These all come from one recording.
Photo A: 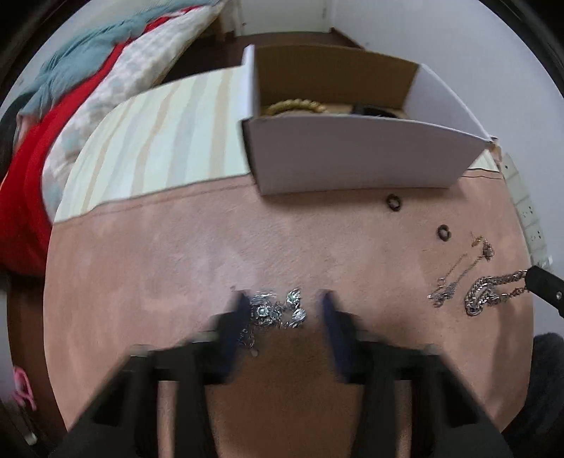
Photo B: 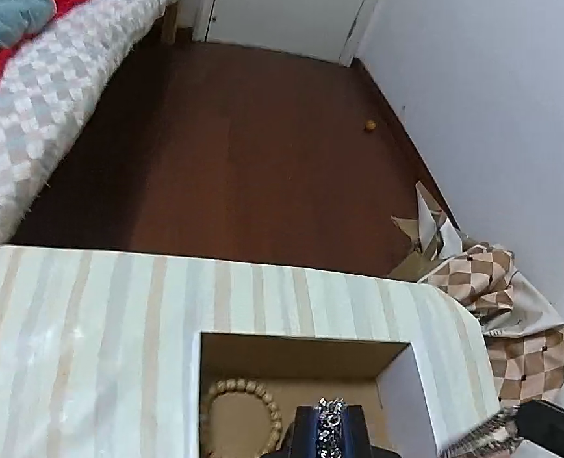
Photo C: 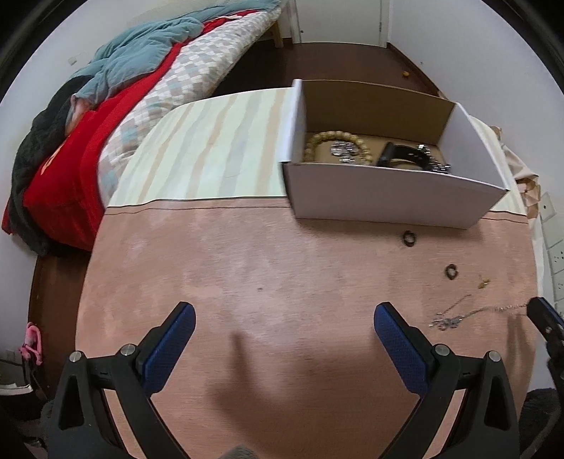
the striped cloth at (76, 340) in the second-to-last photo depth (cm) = 31.2
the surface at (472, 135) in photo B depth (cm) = 121.8
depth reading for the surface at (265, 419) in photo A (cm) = 10.1
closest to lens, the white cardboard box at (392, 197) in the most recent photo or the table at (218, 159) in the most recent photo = white cardboard box
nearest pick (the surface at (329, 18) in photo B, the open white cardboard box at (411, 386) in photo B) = open white cardboard box at (411, 386) in photo B
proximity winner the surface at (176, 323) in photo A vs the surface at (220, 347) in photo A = surface at (220, 347) in photo A
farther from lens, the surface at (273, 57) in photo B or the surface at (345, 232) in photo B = surface at (273, 57) in photo B
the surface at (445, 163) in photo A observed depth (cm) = 12.5
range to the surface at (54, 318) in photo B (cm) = 32.2
